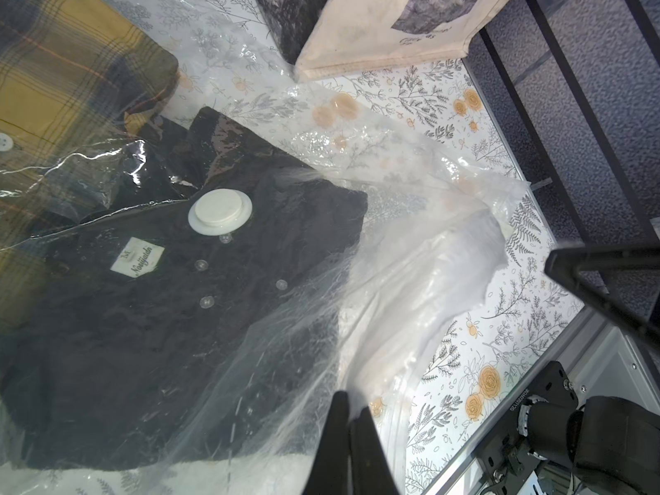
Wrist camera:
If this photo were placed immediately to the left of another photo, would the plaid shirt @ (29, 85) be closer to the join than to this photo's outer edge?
no
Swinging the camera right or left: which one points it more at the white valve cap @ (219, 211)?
left
